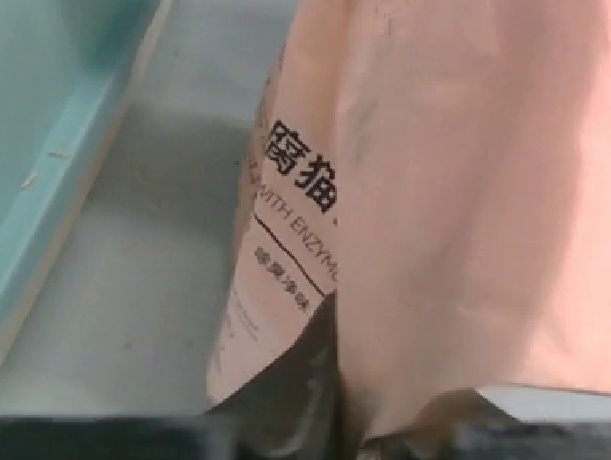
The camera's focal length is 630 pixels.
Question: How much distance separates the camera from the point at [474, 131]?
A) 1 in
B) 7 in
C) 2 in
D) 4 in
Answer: D

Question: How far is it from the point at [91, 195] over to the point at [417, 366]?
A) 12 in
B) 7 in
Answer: A

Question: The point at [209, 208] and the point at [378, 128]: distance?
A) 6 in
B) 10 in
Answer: B

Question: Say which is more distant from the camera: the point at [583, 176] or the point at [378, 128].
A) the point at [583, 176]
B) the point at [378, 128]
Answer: B

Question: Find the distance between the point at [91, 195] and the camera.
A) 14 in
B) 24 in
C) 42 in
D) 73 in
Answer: A

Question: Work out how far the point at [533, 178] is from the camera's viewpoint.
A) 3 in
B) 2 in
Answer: A

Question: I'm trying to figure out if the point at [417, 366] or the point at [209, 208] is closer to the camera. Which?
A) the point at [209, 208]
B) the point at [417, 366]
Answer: B

